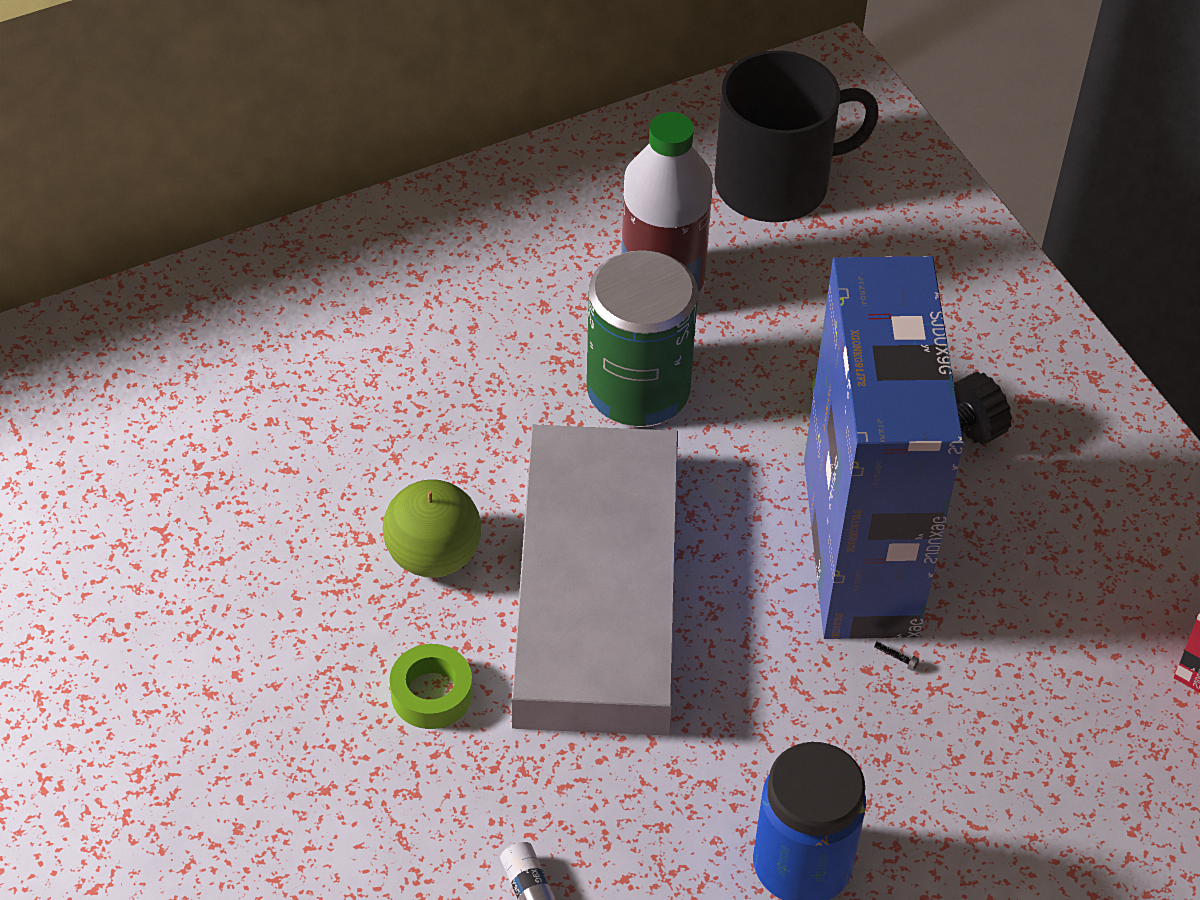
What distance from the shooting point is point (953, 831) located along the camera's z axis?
58.39 inches

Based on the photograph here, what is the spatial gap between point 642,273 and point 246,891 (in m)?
0.488

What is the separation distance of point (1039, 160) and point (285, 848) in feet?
6.436

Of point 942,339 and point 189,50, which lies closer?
point 942,339

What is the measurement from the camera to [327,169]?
69.98 inches

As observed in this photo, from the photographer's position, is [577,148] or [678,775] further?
[577,148]

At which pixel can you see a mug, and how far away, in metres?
(781, 159), 1.744 metres

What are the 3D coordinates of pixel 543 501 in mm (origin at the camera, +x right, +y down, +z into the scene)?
(-38, 34, 1588)

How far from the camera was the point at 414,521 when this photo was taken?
1.551 meters

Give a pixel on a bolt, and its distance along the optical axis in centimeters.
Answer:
(898, 655), 155.5 centimeters

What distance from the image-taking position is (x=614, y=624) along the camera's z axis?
1529mm

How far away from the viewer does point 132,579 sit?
158.7 cm

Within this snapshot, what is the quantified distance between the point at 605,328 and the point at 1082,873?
1.546ft

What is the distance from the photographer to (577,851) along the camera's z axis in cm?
147.0

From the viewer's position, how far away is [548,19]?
69.67 inches

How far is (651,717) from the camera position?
1504 mm

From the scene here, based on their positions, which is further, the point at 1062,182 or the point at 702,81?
the point at 1062,182

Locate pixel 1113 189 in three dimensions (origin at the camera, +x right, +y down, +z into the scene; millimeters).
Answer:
(472, -240, 2187)

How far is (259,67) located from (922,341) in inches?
20.79
